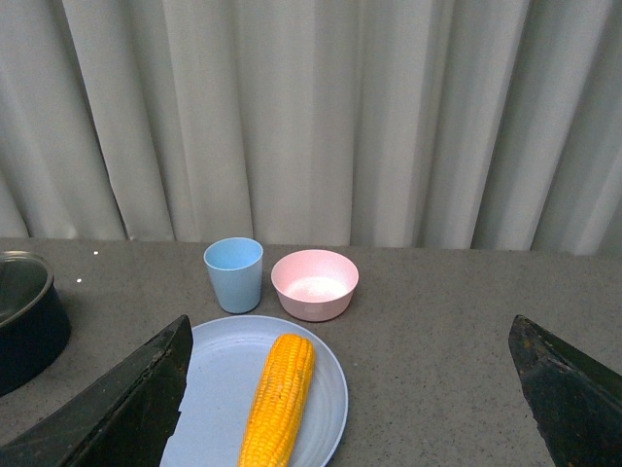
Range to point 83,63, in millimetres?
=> 519 mm
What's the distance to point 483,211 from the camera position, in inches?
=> 27.0 in
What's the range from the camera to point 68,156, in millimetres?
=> 613 mm
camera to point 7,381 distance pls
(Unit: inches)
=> 16.6 in
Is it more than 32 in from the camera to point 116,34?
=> no
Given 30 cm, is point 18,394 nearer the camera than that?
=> no
